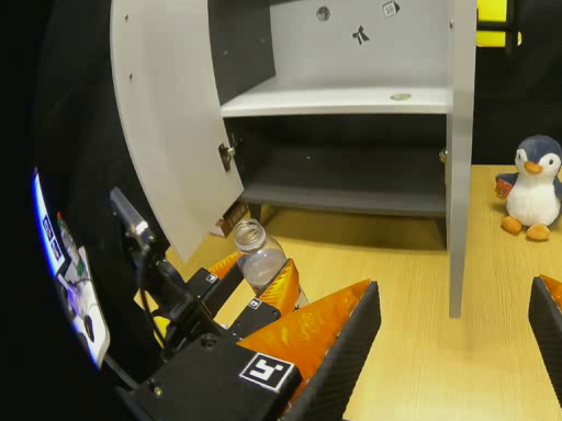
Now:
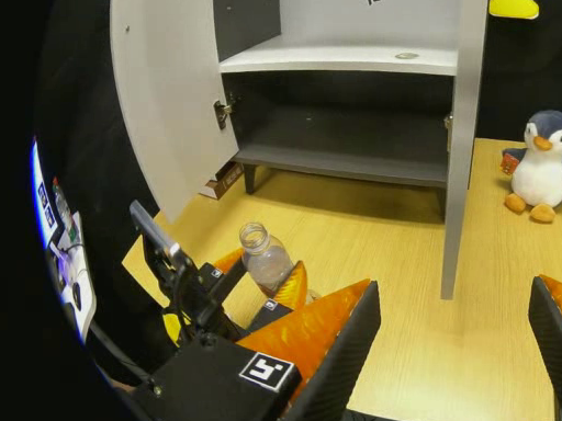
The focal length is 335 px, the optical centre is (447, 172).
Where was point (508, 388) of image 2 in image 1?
[517, 398]
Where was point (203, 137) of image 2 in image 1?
[209, 177]
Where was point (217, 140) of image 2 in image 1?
[223, 181]
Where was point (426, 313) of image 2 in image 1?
[436, 332]
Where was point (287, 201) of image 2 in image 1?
[293, 237]
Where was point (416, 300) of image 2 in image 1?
[426, 322]
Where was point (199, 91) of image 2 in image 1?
[202, 133]
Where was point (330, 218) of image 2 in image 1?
[338, 250]
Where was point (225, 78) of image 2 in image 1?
[227, 122]
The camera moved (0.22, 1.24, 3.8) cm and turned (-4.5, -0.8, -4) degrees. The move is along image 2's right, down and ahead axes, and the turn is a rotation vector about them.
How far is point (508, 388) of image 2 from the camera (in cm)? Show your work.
In image 1: (517, 398)
Lens distortion: too large to triangulate
Depth ≈ 32.1 cm
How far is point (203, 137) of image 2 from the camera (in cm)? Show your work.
In image 1: (209, 177)
Lens distortion: too large to triangulate
Depth ≈ 45.5 cm
